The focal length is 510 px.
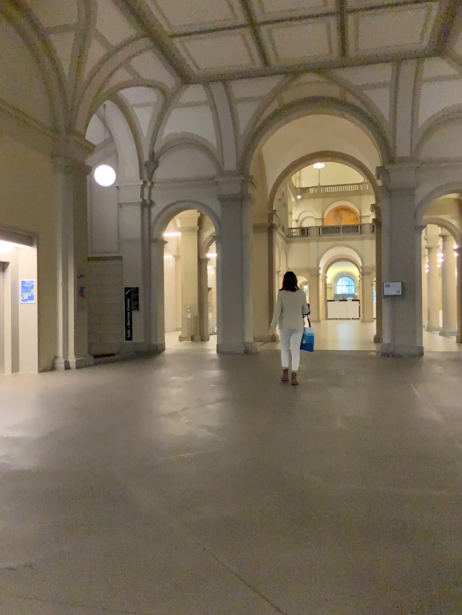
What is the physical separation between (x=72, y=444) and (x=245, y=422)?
1.62m

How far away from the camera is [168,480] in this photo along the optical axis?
11.3 ft

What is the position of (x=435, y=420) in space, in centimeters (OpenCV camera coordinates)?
(196, 111, 493)

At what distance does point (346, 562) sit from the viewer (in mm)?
2332

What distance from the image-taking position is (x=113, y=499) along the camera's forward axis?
3.10 meters

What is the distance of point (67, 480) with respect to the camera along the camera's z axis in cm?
346

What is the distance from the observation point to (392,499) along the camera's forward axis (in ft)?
10.0

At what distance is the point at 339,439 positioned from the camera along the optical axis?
14.3 ft

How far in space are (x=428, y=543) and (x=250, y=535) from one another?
878mm

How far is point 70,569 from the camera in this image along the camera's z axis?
2295mm

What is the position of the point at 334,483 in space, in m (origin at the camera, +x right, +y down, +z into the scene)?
(0.67, 1.16, 3.34)

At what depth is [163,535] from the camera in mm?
2611

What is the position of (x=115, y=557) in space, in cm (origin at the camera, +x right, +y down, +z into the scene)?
(-55, 118, 239)

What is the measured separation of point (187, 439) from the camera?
443cm
